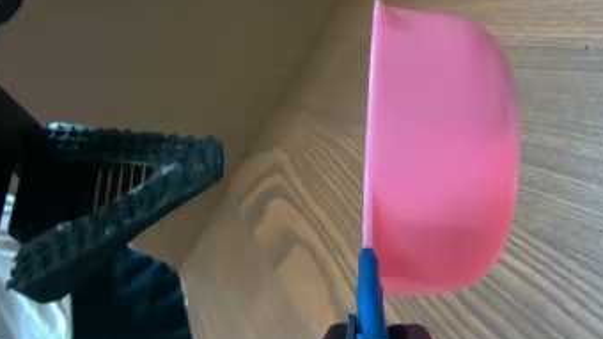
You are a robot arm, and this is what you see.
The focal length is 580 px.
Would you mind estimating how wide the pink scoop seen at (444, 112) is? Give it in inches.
1.2in

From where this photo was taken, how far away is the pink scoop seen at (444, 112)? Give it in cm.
11.2cm

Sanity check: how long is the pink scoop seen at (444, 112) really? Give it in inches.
2.3in

